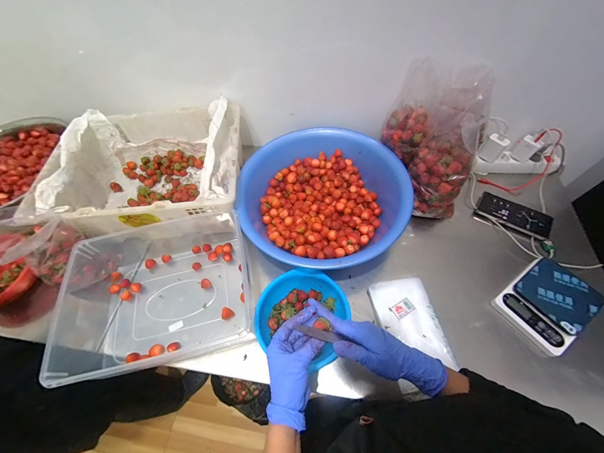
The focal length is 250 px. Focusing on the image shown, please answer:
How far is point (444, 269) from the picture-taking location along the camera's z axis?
0.62m

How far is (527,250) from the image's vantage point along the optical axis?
0.62m

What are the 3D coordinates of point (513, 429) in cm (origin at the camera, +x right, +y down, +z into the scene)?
(26.0, 25.0, 31.3)

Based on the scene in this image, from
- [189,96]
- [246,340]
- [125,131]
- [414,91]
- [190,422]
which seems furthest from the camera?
[190,422]

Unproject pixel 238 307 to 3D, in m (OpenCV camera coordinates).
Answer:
(-0.148, 0.188, 0.594)

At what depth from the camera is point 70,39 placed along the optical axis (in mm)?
806

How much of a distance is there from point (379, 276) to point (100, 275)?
0.68 meters

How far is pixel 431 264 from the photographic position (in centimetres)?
63.0

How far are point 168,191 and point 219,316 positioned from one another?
42.2 centimetres

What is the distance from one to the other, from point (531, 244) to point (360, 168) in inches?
18.27

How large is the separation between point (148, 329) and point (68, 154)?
48.4 cm

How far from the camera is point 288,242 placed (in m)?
0.60

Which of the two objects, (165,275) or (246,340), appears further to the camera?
(165,275)

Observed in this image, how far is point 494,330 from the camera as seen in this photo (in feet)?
1.79

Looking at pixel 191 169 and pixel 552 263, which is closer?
pixel 552 263

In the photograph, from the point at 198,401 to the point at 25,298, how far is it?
782 millimetres

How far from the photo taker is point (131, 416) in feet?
3.58

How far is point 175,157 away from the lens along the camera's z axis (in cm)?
79.3

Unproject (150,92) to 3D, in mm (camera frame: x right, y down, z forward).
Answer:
(-571, -505, 957)

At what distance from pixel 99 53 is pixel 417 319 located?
4.070 feet

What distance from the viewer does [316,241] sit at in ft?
1.92

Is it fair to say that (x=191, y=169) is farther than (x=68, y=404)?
No

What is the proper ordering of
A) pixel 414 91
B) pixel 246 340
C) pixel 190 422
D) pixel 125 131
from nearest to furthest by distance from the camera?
pixel 246 340 → pixel 414 91 → pixel 125 131 → pixel 190 422
